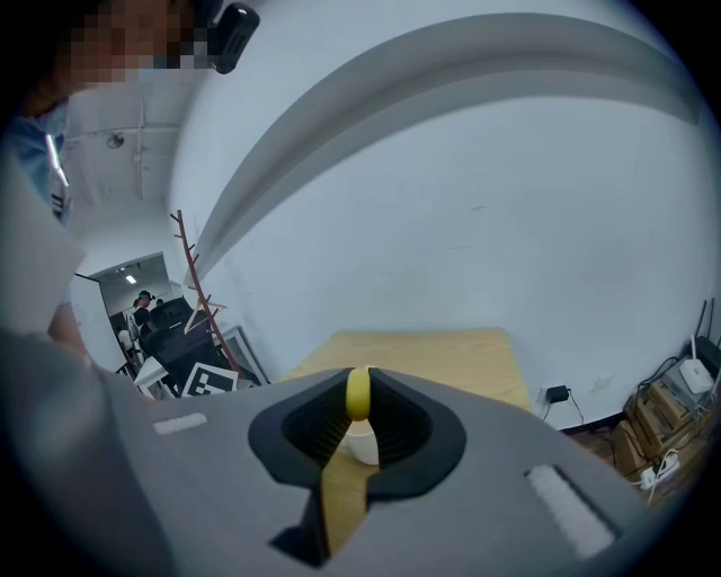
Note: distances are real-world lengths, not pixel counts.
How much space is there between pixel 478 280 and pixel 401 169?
1.190 ft

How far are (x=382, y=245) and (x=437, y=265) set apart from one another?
172 millimetres

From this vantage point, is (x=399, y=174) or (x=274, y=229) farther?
(x=274, y=229)

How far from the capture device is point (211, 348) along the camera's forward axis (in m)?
1.046

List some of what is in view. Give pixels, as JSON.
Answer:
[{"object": "cup", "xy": [363, 444]}, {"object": "handle end-on", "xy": [357, 392]}]

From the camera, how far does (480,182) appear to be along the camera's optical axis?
325mm

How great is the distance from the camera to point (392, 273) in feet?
1.697

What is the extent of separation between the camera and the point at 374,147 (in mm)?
409

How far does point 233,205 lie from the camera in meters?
0.737

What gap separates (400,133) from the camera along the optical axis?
0.364 m

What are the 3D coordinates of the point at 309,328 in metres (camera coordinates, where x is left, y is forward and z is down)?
(0.258, 0.808, 0.209)

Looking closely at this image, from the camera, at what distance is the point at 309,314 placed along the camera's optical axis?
2.537 ft

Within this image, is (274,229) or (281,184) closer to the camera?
(281,184)

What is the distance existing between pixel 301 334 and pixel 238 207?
792mm

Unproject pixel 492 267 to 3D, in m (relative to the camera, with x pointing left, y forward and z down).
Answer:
(-0.341, 0.376, -0.048)

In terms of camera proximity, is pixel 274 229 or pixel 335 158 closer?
pixel 335 158

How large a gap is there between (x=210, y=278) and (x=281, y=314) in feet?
4.219

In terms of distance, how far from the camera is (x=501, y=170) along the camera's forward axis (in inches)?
11.43
